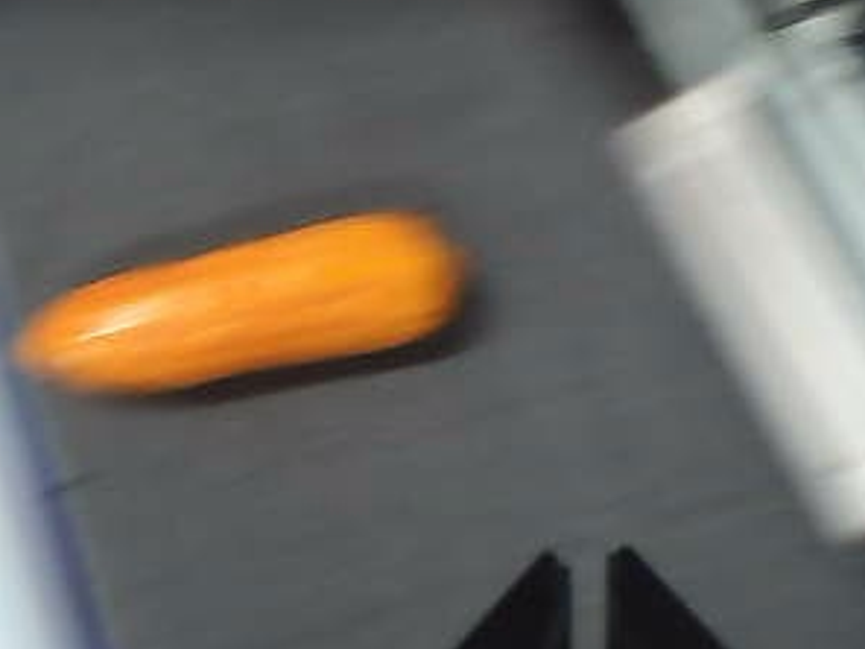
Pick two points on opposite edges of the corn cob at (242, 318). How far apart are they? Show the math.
Real span ≈ 4.3 cm
Endpoints: (229, 246), (253, 375)
Span in pixels = sqrt((253 - 229)^2 + (375 - 246)^2) = 131 px
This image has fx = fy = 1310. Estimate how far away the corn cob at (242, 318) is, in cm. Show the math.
Depth = focal length * real span / span in pixels = 1310 * 4.3 / 131 = 43.0 cm
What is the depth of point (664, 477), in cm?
46.7
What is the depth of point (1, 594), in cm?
40.8
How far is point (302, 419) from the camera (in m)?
0.450
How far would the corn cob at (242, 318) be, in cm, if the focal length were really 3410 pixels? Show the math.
Depth = focal length * real span / span in pixels = 3410 * 4.3 / 131 = 111.9 cm
